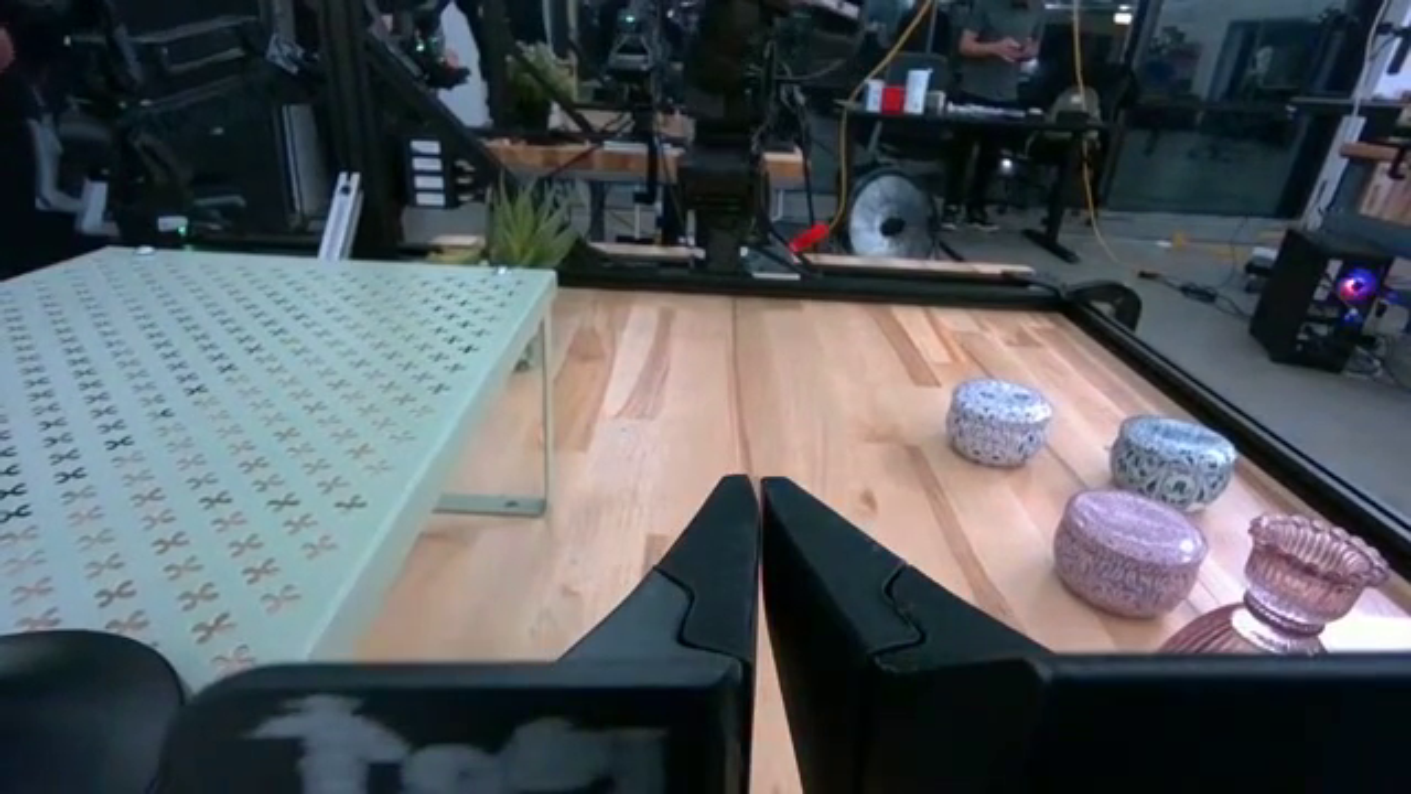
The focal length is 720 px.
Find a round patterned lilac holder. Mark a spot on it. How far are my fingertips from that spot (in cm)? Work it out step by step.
Where the fingertips would meet: pixel (771, 513), depth: about 10.9 cm
Round patterned lilac holder: pixel (1002, 411), depth: about 45.5 cm
Forward = object depth - fingertip depth = 45.5 - 10.9 = 34.6 cm
Right of the fingertips: about 18.0 cm
Down from the fingertips: about -0.6 cm
Straight-line distance = sqrt(forward^2 + right^2 + down^2) = sqrt(34.6^2 + 18.0^2 + (-0.6)^2) = 39.0 cm
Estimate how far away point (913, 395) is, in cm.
55.6
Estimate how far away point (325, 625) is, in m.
0.134
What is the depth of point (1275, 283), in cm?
298.7
